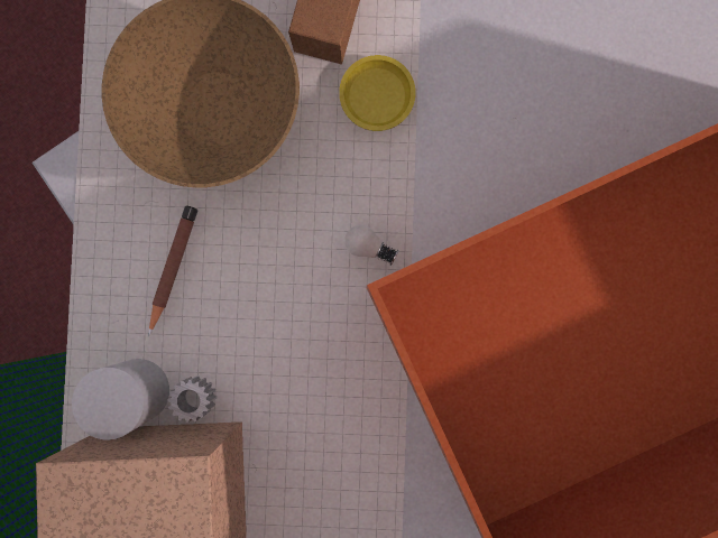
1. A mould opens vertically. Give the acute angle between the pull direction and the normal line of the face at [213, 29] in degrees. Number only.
49
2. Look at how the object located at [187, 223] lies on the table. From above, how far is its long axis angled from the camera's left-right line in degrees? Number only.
72
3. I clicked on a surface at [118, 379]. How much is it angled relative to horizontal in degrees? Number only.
0
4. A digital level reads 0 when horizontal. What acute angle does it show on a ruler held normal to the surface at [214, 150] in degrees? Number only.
51
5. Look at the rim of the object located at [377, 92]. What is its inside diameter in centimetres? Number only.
4.5
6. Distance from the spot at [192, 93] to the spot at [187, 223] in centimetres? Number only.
8.9
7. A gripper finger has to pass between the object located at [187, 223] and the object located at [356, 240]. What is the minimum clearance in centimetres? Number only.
10.1
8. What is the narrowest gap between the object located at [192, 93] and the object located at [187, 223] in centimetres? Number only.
2.6
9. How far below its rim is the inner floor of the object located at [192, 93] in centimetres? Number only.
4.1
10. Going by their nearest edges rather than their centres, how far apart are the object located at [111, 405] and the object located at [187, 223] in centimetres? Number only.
1.6
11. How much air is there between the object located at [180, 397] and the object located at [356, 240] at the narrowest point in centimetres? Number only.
12.7
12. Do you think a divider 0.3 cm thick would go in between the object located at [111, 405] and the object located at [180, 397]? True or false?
True
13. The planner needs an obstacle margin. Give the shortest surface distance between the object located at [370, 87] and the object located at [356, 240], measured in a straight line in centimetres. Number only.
6.4
